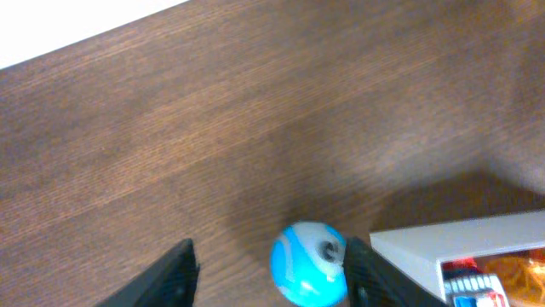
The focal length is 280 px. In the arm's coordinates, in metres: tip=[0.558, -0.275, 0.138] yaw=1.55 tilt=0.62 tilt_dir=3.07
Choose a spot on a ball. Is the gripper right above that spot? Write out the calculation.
Ball: pixel (307, 254)
Going straight down, the gripper lands at: (265, 220)
Gap right in the picture ≈ 0.023 m
Gap up in the picture ≈ -0.014 m
Picture right, in the arm's axes = (cos(yaw), sin(yaw)) = (cos(1.55), sin(1.55)) = (0.021, 1.000)
Picture up, in the arm's axes = (-sin(yaw), cos(yaw)) = (-1.000, 0.021)
Move = gap right × picture right + gap up × picture up = 0.023 × (0.021, 1.000) + (-0.014) × (-1.000, 0.021) = (0.014, 0.023) m
Goal = tip + move = (0.558, -0.275) + (0.014, 0.023) = (0.572, -0.252) m
Distance to move = √(0.014² + 0.023²) = 0.027 m
Lined up (within 0.02 m)? 0.027 ≥ 0.02, so no
